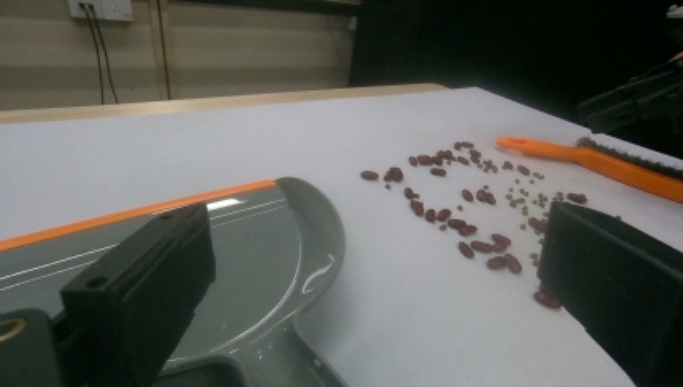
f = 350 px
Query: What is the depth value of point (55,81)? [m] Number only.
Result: 1.153
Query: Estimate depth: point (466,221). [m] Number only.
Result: 0.286
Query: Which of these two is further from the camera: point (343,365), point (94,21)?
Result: point (94,21)
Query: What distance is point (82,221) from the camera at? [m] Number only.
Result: 0.211
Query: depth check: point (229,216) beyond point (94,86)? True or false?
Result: False
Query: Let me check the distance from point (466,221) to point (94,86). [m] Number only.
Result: 1.406
